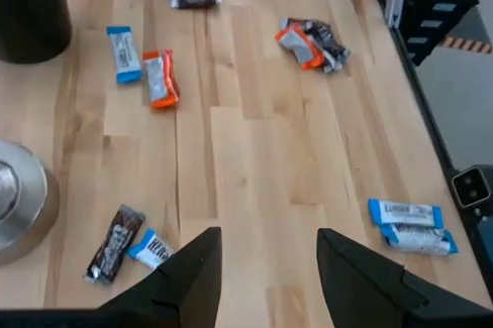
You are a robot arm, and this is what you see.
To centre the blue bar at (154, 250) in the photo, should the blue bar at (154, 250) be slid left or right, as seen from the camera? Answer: Right
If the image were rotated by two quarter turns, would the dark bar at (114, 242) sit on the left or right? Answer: Right
